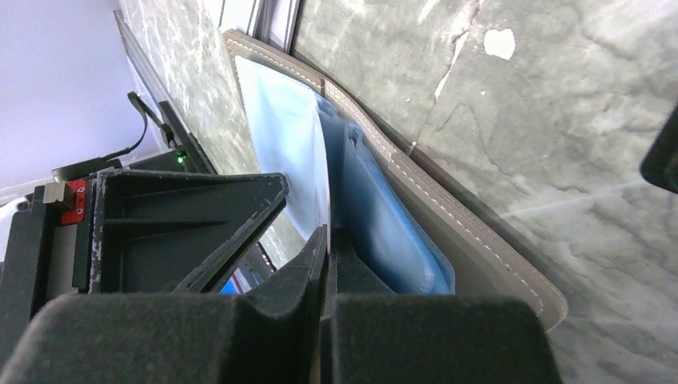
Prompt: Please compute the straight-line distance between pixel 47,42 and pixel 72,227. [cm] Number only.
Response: 52.2

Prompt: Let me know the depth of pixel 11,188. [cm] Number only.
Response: 58.5

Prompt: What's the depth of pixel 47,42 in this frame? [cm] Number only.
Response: 48.6

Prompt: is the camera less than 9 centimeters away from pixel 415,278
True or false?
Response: false

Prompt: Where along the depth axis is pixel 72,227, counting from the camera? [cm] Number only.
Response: 13.4

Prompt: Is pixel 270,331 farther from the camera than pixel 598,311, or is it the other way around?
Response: pixel 598,311

